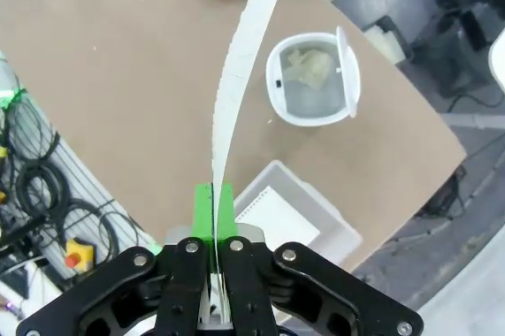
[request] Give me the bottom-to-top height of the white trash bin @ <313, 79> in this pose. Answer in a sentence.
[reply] I'd say 22.9 cm.
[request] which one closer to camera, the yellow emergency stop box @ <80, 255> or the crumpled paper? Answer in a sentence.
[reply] The crumpled paper sits closer.
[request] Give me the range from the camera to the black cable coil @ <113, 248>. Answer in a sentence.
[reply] The camera is 81.9 cm from the black cable coil @ <113, 248>.
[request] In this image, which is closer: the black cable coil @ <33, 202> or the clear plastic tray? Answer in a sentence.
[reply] That would be the clear plastic tray.
